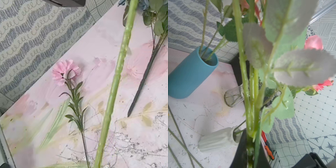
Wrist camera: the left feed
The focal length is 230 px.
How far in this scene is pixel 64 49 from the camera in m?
0.773

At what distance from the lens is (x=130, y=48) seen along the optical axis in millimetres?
581

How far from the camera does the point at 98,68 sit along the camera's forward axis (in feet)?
1.988

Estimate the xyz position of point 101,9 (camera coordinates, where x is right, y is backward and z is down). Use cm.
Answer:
(6.0, -76.5, -23.3)

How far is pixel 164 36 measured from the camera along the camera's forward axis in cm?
51.6

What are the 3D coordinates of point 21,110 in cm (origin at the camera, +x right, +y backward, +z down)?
(-15.9, -67.6, 6.0)

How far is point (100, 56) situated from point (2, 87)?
308 millimetres

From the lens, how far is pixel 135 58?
1.818 feet

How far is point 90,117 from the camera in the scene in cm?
54.1

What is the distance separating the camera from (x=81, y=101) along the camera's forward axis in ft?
1.905

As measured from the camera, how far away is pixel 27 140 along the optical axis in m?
0.609

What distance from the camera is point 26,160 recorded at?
0.578 m

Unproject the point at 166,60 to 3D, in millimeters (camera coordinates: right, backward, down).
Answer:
(188, -505, -51)

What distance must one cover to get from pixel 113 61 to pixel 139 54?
0.224ft

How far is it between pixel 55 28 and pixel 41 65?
0.118m
